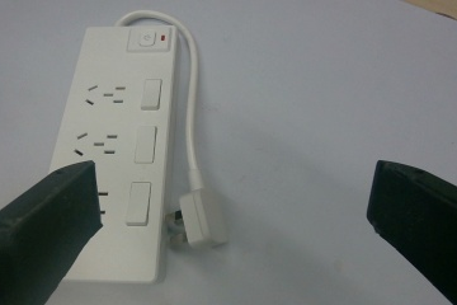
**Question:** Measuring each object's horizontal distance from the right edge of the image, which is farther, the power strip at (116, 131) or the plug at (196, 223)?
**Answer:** the power strip

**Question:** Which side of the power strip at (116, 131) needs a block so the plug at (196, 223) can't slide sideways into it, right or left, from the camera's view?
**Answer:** right

